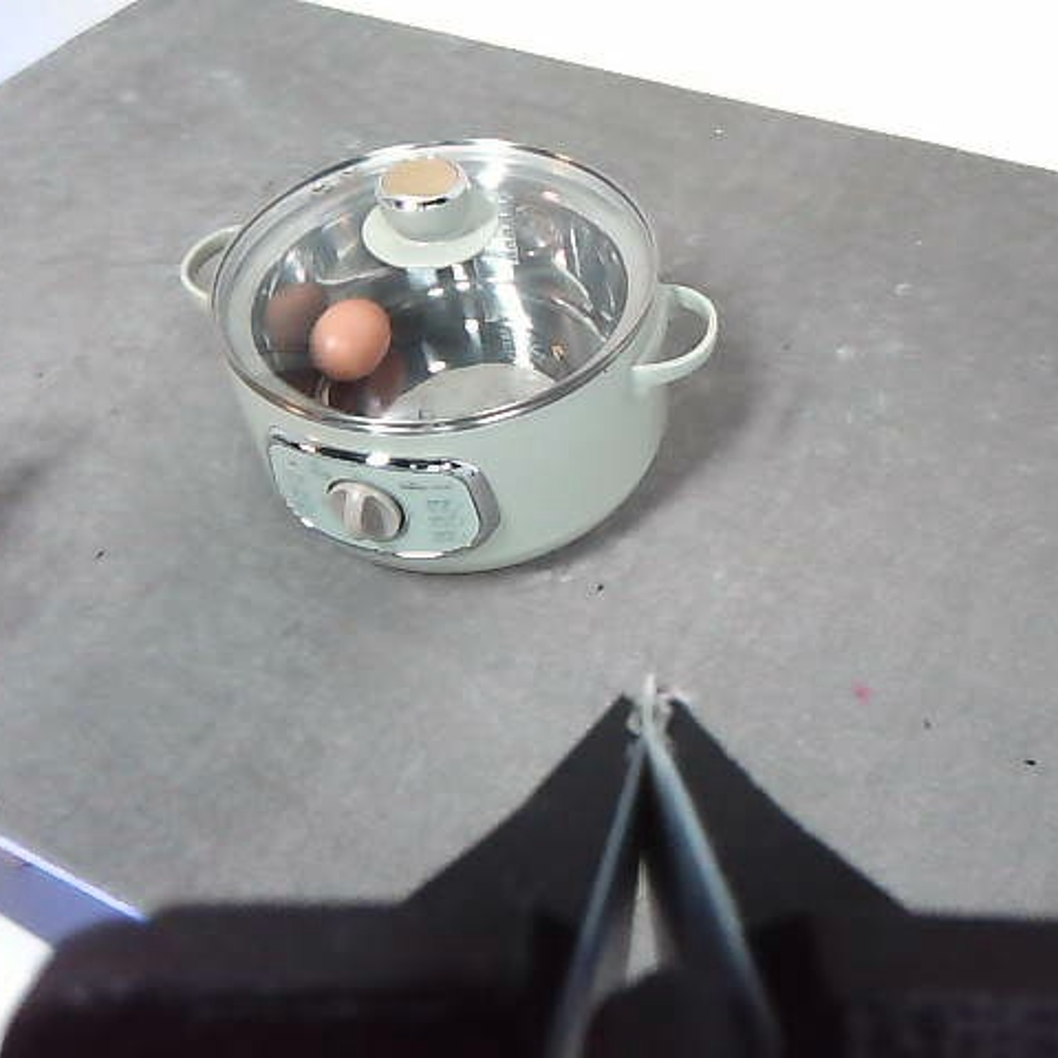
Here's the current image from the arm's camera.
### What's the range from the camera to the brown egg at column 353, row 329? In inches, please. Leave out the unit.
23.0

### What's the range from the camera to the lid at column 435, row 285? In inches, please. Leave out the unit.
23.7

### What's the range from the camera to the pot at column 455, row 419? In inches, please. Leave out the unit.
18.7

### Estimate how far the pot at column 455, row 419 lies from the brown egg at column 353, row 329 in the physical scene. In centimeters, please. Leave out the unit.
14.9

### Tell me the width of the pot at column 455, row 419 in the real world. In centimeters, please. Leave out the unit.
22.8

